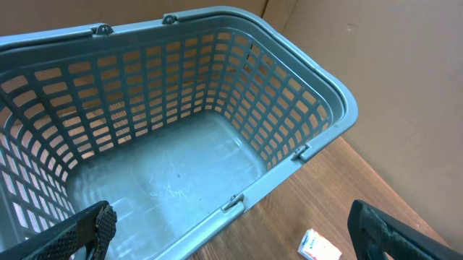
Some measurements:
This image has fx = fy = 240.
> The blue-grey plastic basket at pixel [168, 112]: still ahead of the fingertips after they advance 90cm in the direction they face? Answer yes or no.
no
> Looking at the gripper, is the blue-grey plastic basket off to its left or its right?
left
